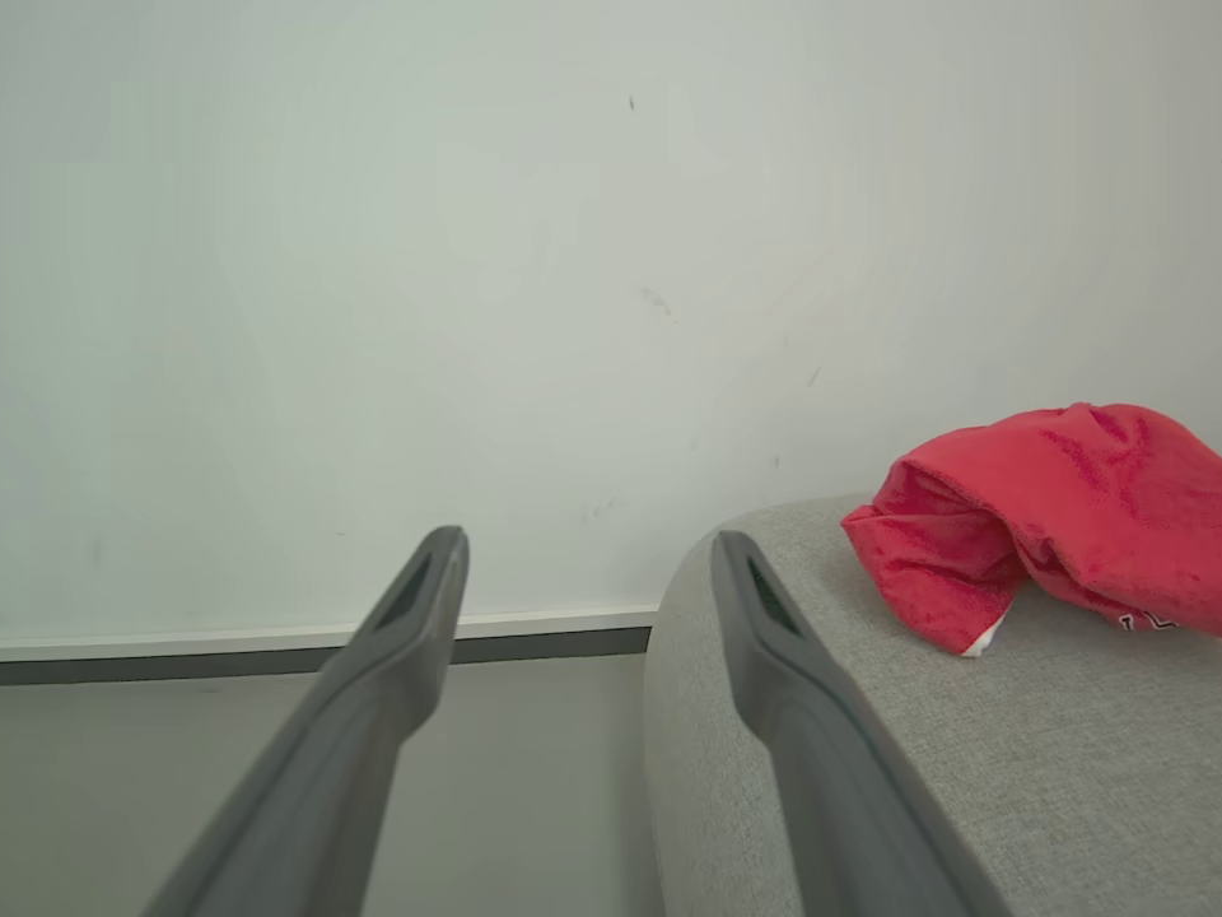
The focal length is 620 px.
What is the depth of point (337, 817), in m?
0.063
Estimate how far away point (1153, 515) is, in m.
0.242
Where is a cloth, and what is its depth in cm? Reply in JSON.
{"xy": [1077, 498], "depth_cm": 24.8}
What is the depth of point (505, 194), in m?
0.531
